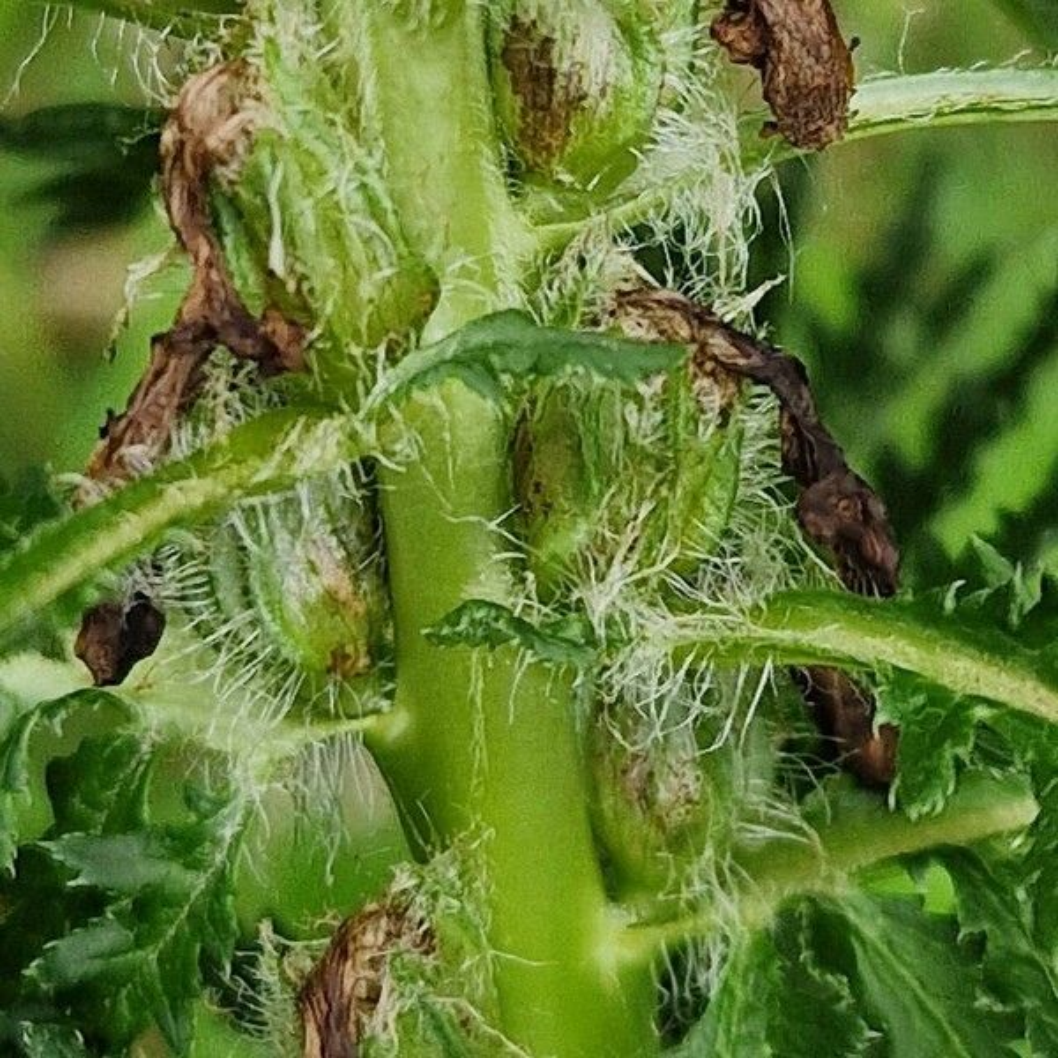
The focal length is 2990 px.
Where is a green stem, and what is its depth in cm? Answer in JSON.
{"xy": [843, 854], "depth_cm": 16.5}
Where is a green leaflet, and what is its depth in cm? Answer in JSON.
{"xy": [524, 357], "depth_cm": 13.8}
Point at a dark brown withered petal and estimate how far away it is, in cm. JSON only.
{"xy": [819, 501], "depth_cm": 15.4}
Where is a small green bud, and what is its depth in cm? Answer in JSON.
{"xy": [565, 473], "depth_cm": 15.1}
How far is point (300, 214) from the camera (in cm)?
14.1
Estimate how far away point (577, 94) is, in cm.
14.7
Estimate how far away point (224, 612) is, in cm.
16.0
